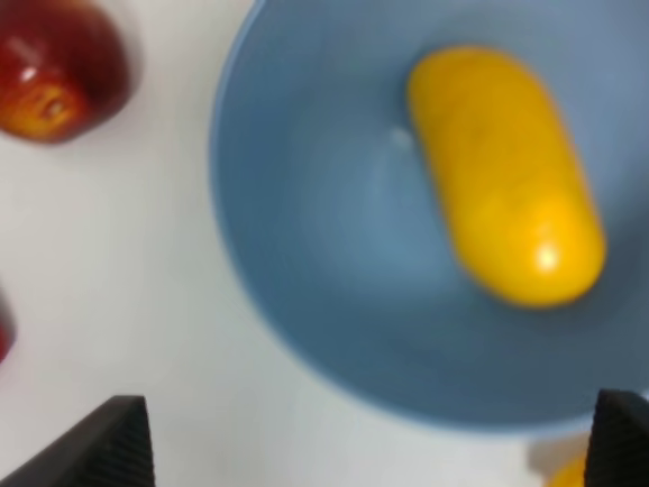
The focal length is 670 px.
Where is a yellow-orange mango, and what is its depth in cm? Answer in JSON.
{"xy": [504, 175], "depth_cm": 24.2}
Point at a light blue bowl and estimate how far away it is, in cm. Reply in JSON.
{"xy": [313, 279], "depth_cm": 27.2}
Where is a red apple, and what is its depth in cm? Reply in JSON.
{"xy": [51, 67], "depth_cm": 31.9}
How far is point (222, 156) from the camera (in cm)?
25.2
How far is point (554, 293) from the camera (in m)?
0.244
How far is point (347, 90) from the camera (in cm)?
28.7
